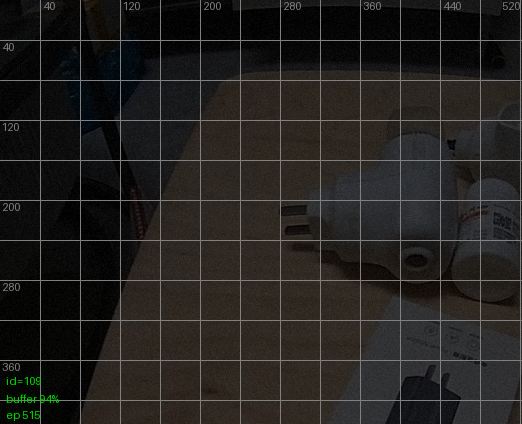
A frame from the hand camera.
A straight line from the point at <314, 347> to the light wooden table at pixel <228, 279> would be 58mm long.
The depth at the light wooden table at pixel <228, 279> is 245mm.
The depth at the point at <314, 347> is 208mm.
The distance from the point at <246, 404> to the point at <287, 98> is 240mm.
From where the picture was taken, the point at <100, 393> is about 206mm away.
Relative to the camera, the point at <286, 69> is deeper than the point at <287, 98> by 907mm.
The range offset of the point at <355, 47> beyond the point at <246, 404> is 1150mm.
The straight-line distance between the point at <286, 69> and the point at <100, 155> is 496mm.
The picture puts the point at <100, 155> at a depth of 1089mm.
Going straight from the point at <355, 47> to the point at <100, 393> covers 1286mm.
